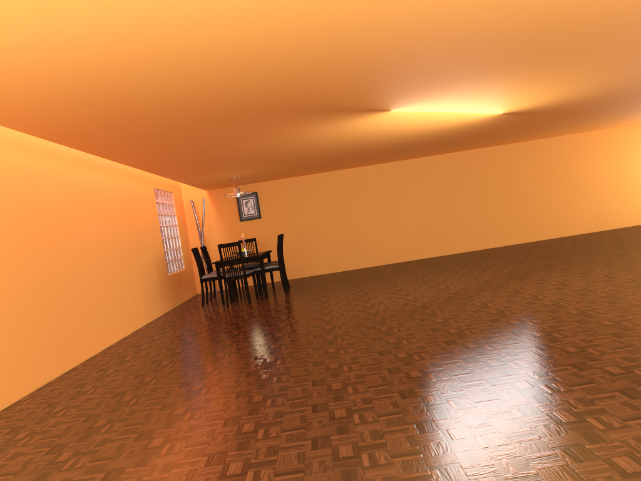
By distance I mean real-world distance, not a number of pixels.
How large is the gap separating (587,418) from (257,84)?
2.37 metres

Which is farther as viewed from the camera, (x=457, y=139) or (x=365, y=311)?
(x=457, y=139)

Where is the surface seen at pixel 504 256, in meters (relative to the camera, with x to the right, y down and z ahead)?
(2.63, 0.23, 7.91)

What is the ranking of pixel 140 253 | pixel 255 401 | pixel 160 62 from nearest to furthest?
pixel 160 62 → pixel 255 401 → pixel 140 253

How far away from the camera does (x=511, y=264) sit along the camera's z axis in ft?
22.6

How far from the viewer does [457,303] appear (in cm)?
480

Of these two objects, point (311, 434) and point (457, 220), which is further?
point (457, 220)

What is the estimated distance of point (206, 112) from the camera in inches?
146

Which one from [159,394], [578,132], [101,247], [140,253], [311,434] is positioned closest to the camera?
[311,434]

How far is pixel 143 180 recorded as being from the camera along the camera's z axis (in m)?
7.36

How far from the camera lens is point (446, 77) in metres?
3.80

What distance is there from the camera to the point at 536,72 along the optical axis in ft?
13.4

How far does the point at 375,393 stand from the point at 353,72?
6.00 feet

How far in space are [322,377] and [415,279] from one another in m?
3.90

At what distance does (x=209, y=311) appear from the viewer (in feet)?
22.5

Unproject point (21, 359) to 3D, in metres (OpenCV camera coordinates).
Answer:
(-2.07, 0.82, 3.84)

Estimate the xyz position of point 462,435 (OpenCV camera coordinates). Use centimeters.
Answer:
(53, 73, 207)

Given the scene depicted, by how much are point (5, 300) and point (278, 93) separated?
7.59 feet

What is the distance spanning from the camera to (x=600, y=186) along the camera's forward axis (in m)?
9.51

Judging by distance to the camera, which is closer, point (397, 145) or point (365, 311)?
point (365, 311)

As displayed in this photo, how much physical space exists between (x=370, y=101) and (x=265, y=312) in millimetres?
2797

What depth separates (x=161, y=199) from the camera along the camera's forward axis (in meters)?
8.19

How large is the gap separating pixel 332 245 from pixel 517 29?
673 centimetres
